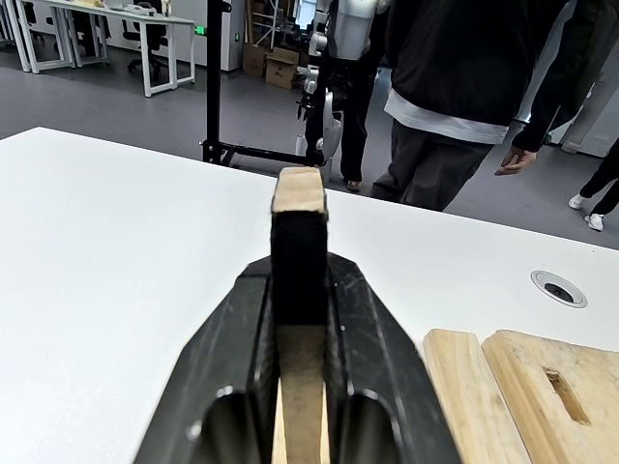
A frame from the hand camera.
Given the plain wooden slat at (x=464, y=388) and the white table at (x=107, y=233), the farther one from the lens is the white table.
